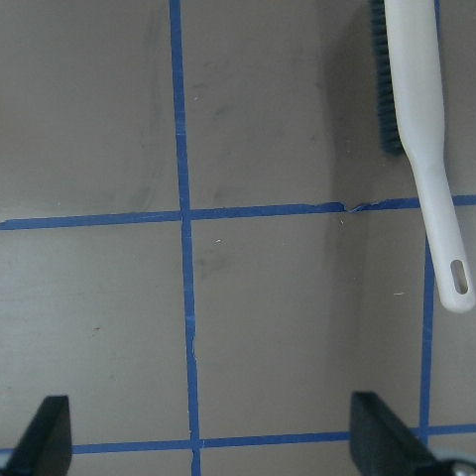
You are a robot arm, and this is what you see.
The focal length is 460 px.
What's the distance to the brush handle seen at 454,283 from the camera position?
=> The brush handle seen at 454,283 sits about 36.5cm away.
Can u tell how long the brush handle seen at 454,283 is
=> I'd guess 12.2cm.
